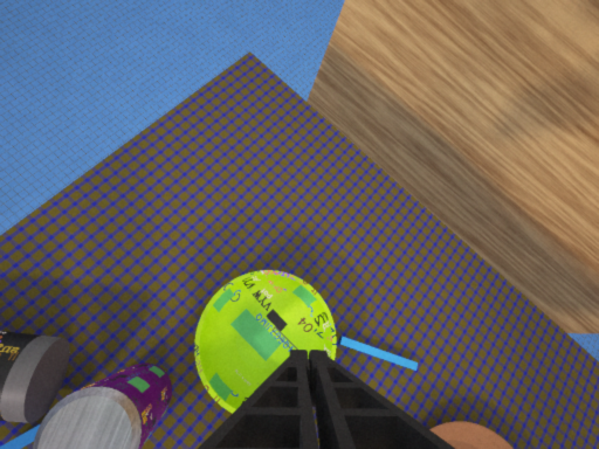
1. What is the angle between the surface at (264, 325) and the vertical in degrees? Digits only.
90
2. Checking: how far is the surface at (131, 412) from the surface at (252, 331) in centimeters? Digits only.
15.6
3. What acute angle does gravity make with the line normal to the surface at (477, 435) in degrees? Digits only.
37
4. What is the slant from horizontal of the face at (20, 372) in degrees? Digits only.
14
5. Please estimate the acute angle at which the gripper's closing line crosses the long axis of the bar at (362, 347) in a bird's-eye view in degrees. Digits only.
17
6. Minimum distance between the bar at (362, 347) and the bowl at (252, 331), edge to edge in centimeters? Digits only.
2.5
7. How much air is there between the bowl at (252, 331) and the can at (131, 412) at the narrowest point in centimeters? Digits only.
2.8
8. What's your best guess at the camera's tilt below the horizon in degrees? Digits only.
69
